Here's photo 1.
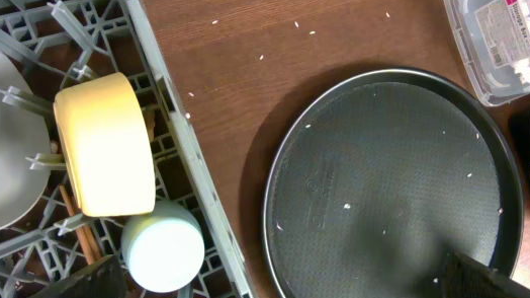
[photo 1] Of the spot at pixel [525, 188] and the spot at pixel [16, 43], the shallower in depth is the spot at pixel [16, 43].
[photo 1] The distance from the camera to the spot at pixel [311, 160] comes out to 38.9 cm.
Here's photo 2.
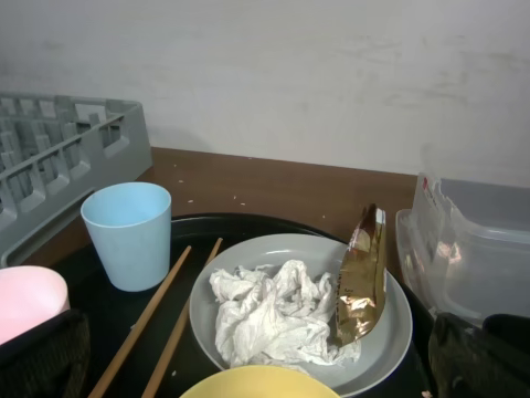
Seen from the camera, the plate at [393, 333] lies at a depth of 29.9 cm.
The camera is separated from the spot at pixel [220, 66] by 58.7 cm.
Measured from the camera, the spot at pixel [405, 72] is 53.7 cm away.
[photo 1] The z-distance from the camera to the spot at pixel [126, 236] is 26.4 cm.
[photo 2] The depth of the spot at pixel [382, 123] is 57.8 cm.
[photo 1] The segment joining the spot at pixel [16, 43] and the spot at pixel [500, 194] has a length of 58.7 cm.
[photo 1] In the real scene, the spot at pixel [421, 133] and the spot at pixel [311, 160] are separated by 15.6 cm, point to point.
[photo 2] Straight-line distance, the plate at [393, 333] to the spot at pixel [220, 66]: 47.2 cm.
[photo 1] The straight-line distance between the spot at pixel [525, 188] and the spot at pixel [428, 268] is 20.0 cm.
